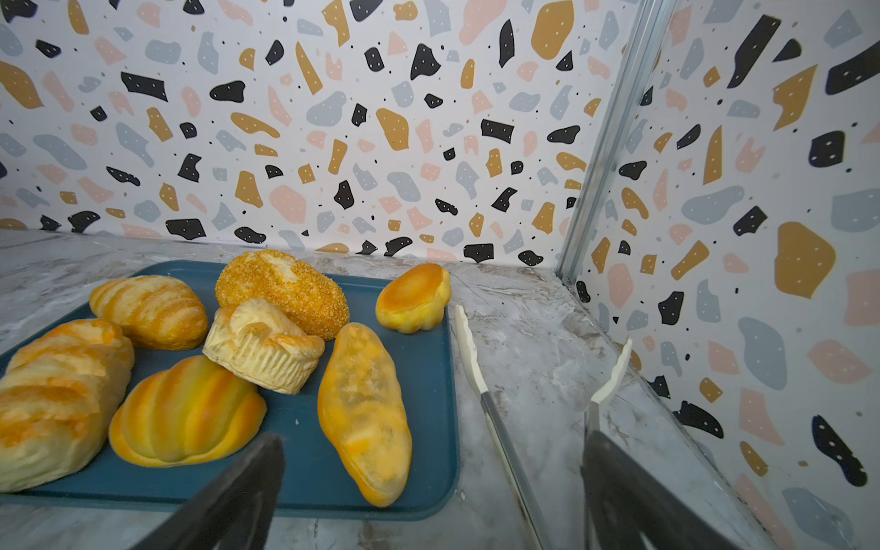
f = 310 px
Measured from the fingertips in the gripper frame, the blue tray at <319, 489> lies 3.0 inches to the left, 5.1 inches down and 2.5 inches forward.
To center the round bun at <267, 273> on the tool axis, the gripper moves 6.4 inches to the left and 2.1 inches down.
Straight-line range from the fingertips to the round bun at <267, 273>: 10.8 inches.
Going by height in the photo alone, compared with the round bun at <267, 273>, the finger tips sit lower.
